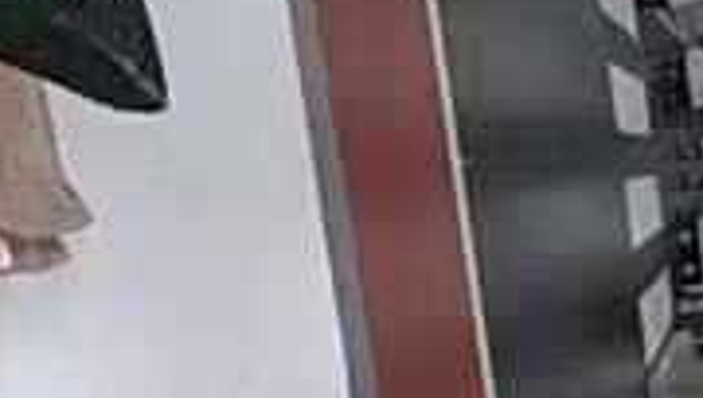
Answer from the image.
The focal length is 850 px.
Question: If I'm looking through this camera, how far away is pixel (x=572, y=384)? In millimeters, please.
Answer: Around 4409 millimeters.

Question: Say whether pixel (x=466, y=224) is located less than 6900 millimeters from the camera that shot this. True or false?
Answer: true

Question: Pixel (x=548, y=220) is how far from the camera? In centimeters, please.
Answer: The camera is 444.0 centimeters from pixel (x=548, y=220).

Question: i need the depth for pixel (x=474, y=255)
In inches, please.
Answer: Looks like 135.8 inches.

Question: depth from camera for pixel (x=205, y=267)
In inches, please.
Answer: Roughly 17.4 inches.

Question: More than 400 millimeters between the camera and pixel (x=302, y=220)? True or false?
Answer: true

